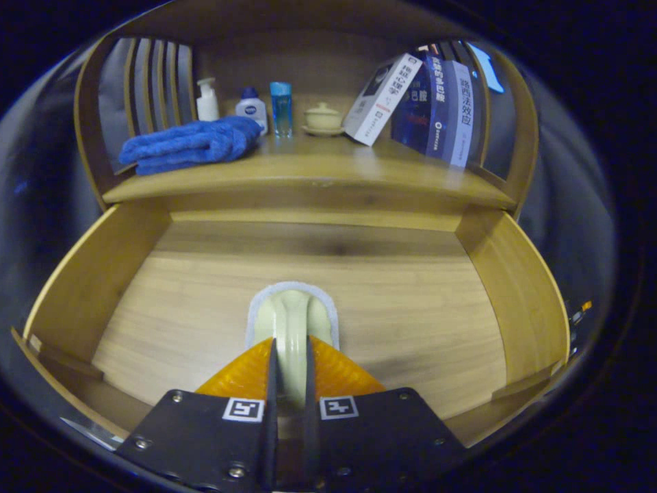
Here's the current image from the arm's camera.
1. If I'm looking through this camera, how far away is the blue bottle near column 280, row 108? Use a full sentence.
The blue bottle near column 280, row 108 appears at a camera distance of 13.6 inches.
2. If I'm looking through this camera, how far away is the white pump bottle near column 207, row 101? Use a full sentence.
The white pump bottle near column 207, row 101 appears at a camera distance of 12.2 inches.
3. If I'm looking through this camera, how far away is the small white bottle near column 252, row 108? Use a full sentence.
The small white bottle near column 252, row 108 appears at a camera distance of 13.7 inches.
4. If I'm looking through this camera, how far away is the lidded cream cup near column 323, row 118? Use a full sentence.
The lidded cream cup near column 323, row 118 appears at a camera distance of 13.7 inches.
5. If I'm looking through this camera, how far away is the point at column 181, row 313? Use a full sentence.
The point at column 181, row 313 appears at a camera distance of 7.7 inches.
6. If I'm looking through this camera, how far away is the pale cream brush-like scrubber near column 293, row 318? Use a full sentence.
The pale cream brush-like scrubber near column 293, row 318 appears at a camera distance of 5.7 inches.
